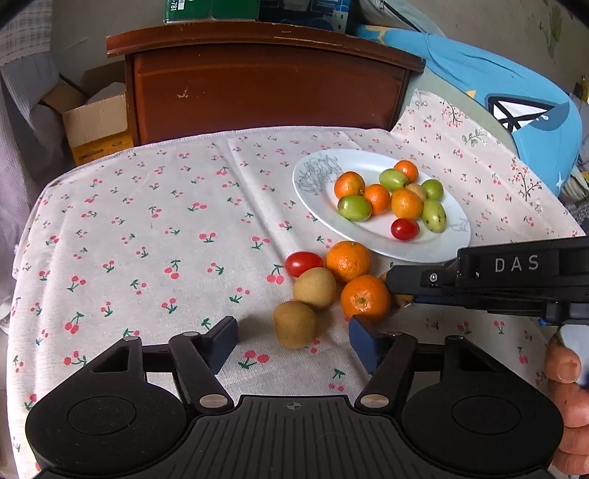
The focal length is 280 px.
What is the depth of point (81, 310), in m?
0.150
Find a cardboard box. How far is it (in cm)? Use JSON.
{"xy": [98, 125], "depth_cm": 34.5}
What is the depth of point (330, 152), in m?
0.333
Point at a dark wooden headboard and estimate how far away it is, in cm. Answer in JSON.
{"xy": [265, 85], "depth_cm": 32.9}
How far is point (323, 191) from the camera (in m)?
0.276
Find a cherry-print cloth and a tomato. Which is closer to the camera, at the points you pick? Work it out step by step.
Cherry-print cloth: pixel (165, 228), depth ≈ 22.0 cm
Tomato: pixel (303, 262), depth ≈ 19.5 cm
Comparison: 19.5 < 22.0
Answer: tomato
